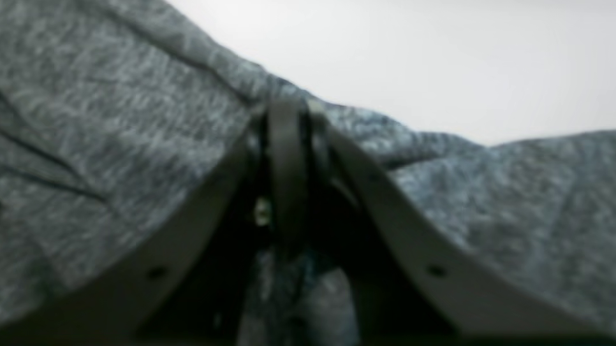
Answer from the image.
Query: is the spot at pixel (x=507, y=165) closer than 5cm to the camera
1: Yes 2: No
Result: 2: No
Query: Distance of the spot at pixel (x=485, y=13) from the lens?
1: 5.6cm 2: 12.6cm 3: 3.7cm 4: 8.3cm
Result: 2: 12.6cm
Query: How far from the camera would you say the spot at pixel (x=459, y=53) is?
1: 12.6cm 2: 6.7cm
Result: 1: 12.6cm
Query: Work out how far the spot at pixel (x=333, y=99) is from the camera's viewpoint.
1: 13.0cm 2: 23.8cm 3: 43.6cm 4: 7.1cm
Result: 1: 13.0cm
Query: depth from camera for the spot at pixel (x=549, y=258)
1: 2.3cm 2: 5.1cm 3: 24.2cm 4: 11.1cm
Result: 4: 11.1cm
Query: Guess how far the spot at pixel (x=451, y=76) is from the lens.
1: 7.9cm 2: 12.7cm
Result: 2: 12.7cm
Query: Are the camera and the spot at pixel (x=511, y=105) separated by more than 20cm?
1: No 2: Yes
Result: 1: No
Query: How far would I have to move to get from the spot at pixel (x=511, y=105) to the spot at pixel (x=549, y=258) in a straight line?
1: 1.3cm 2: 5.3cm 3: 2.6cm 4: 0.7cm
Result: 2: 5.3cm
